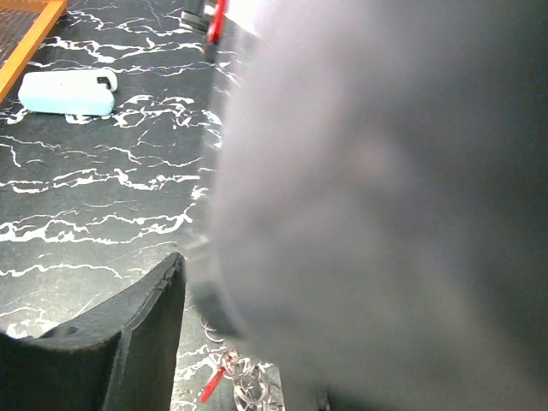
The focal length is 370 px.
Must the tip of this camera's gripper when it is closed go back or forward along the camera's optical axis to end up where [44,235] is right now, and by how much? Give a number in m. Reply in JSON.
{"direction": "forward", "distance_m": 0.182}

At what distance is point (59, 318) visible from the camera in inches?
11.58

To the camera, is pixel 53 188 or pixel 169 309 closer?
pixel 169 309

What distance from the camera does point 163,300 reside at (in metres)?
0.10

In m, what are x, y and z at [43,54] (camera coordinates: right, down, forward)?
(-0.305, -0.201, 0.457)

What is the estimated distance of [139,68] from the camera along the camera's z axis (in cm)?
46.1

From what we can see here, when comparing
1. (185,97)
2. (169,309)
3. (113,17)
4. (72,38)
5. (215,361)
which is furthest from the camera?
(113,17)

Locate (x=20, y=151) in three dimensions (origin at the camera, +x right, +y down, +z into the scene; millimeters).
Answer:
(-277, -59, 375)

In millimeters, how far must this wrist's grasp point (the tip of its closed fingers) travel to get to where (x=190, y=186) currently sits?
244

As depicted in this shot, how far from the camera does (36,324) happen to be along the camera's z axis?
28.9cm

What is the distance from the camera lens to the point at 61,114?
408mm

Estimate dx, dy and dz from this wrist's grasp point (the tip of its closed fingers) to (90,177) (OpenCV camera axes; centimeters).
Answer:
(-17.3, -4.8, 22.1)

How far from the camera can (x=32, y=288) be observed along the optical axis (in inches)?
11.96

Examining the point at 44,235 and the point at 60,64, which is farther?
the point at 60,64

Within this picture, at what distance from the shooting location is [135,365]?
7.1cm

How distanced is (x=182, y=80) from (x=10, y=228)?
26.1cm

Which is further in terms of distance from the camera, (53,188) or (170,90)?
(170,90)

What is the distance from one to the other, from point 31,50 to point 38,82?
0.08m

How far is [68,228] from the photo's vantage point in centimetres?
33.7

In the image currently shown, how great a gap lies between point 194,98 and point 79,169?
16.1 centimetres

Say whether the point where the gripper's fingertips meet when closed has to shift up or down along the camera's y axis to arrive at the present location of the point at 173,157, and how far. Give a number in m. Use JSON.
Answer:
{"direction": "up", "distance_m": 0.071}

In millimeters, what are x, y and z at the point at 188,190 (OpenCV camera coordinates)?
(-88, -15, 375)

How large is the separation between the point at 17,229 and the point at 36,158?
0.281ft

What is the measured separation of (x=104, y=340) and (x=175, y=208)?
1.042 ft

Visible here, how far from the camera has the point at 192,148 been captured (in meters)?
0.40

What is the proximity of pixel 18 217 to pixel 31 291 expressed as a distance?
8.1 centimetres

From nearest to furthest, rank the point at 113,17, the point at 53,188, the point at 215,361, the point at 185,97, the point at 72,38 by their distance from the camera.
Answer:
the point at 215,361 → the point at 53,188 → the point at 185,97 → the point at 72,38 → the point at 113,17
